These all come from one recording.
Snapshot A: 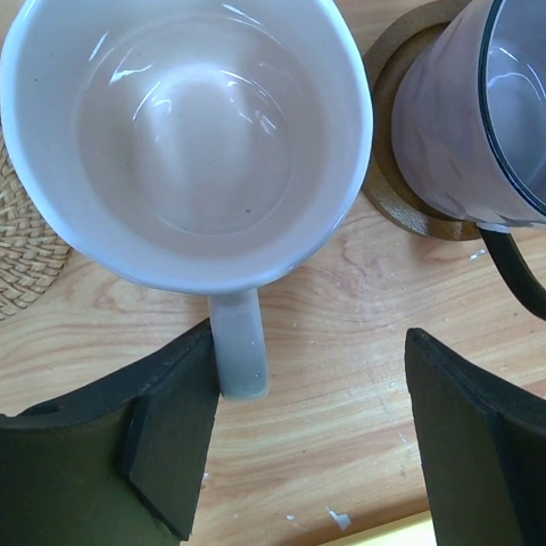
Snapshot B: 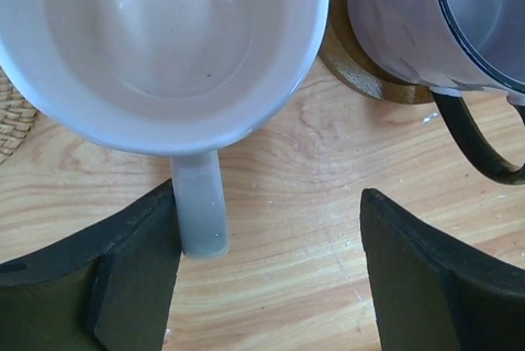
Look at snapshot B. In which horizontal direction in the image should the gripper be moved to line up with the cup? Left.
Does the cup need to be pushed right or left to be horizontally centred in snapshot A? Right.
